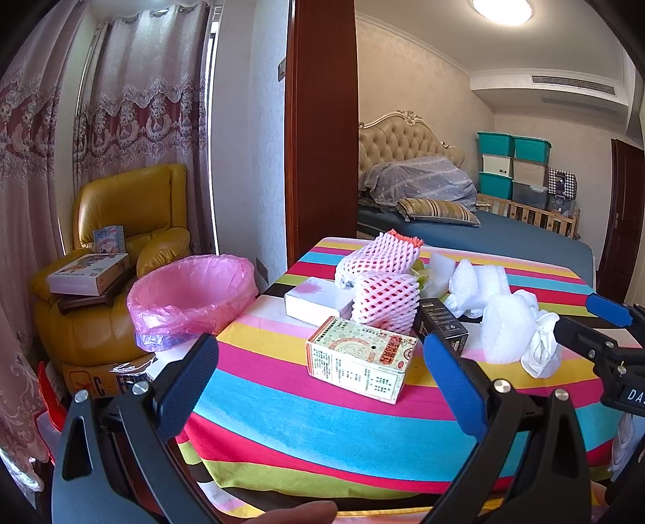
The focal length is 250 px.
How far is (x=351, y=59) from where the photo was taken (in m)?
0.705

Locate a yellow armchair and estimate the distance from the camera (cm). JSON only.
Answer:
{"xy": [161, 251], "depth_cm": 83.5}

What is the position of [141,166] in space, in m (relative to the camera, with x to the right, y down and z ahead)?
(-1.274, -0.699, 1.310)

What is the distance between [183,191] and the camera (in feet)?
4.393

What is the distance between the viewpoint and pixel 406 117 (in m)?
2.184

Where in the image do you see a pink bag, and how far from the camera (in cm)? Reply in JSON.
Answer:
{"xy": [191, 290], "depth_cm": 49.3}

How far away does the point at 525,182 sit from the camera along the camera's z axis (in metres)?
2.407

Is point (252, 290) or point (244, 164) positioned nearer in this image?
point (252, 290)

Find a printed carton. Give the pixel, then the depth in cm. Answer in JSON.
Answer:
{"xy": [360, 358], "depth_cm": 20.4}

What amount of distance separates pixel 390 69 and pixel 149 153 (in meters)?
2.524

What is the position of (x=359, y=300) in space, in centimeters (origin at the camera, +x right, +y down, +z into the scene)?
(3.8, 3.6, 25.1)

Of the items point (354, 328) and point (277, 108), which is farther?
point (277, 108)

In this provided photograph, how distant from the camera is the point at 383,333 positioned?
0.774 ft

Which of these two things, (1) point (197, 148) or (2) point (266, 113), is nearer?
(2) point (266, 113)

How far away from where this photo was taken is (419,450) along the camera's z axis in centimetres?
15.5

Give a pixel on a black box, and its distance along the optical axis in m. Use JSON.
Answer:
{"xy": [443, 324], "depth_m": 0.258}

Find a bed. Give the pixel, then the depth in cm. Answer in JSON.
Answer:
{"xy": [503, 241], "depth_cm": 117.3}

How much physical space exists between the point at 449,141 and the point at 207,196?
9.790ft

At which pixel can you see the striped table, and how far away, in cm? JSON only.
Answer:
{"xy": [281, 410], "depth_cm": 20.4}

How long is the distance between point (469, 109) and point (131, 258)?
14.275 feet

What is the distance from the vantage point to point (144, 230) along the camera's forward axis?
1183mm

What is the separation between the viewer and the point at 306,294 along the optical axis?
34.3cm

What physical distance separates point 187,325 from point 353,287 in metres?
0.240
